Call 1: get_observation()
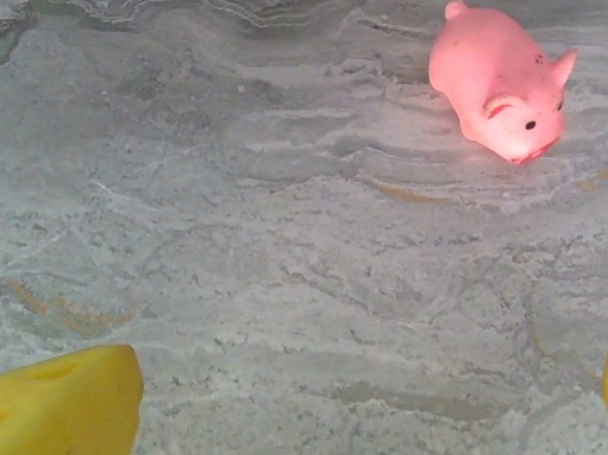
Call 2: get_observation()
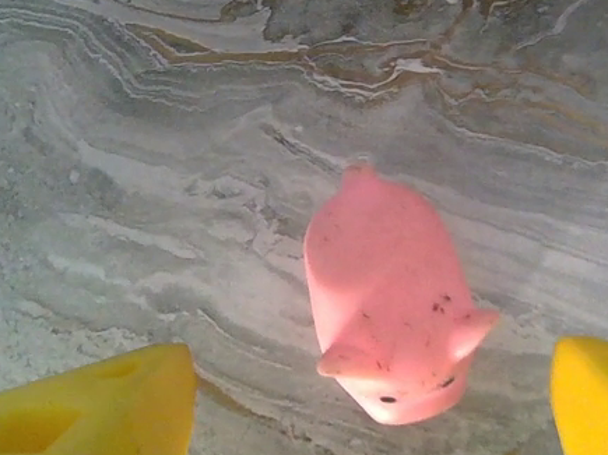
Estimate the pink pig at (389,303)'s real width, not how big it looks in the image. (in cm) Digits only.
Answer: 4
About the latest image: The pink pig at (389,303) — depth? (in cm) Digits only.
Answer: 10
